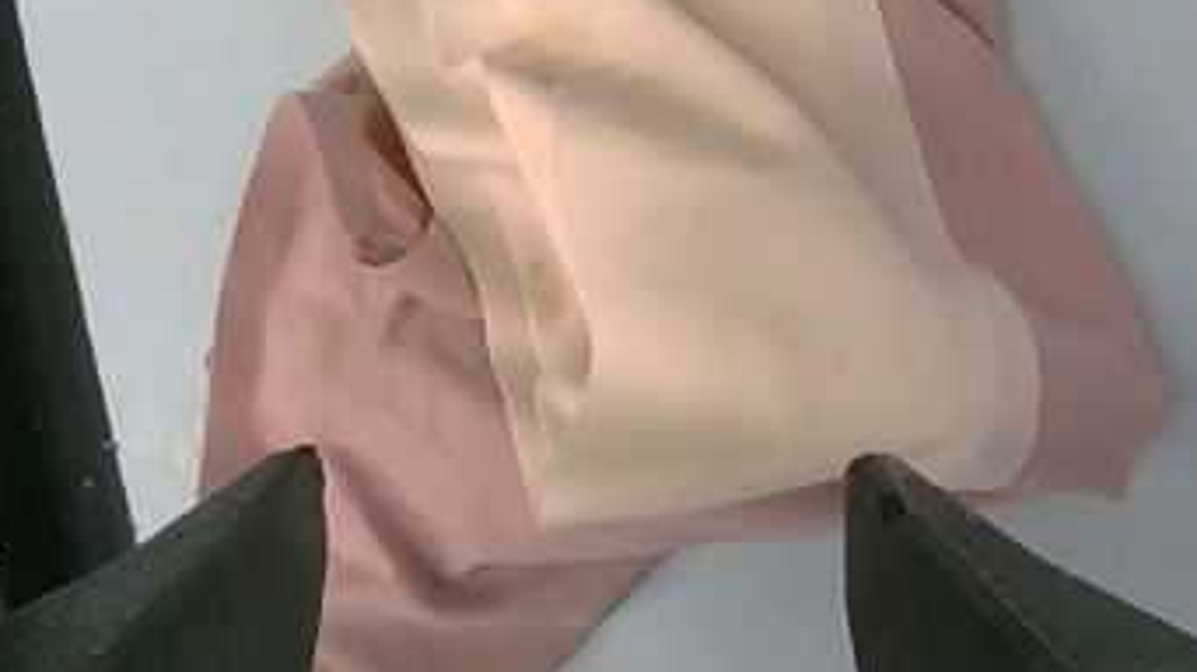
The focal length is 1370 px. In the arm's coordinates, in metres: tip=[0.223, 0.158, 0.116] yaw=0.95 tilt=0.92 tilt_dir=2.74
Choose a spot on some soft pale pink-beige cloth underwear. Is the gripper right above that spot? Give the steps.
Soft pale pink-beige cloth underwear: at (694, 215)
Spot straight below the gripper: (694, 442)
Error right in the picture ≈ 0.000 m
Error up in the picture ≈ 0.034 m
Picture right, in the arm's axes = (cos(yaw), sin(yaw)) = (cos(0.95), sin(0.95)) = (0.582, 0.813)
Picture up, in the arm's axes = (-sin(yaw), cos(yaw)) = (-0.813, 0.582)
Move = error right × picture right + error up × picture up = 0.000 × (0.582, 0.813) + 0.034 × (-0.813, 0.582) = (-0.028, 0.020) m
New position = tip + move = (0.223, 0.158) + (-0.028, 0.020) = (0.195, 0.178) m
Length of the move = √((-0.028)² + 0.020²) = 0.034 m
Lined up (within 0.02 m)? 0.034 ≥ 0.02, so no
